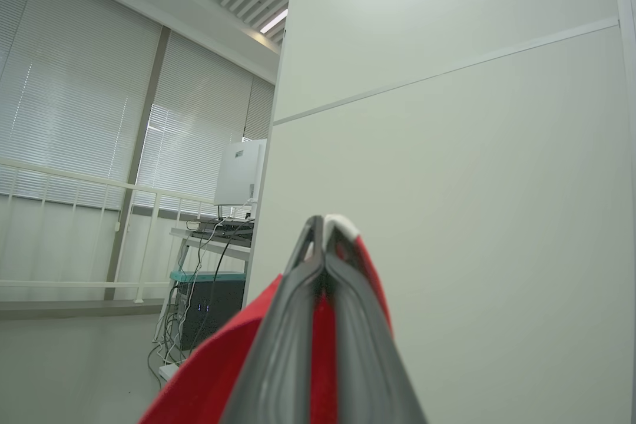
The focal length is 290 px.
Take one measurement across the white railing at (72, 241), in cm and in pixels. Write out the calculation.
True size ≈ 81.2 cm
Endpoints: (65, 286), (83, 174)
Apparent size = √((83 − 65)² + (286 − 174)²) = 113 px
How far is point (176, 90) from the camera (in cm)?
253.0
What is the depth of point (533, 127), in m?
0.574
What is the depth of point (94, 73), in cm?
211.5
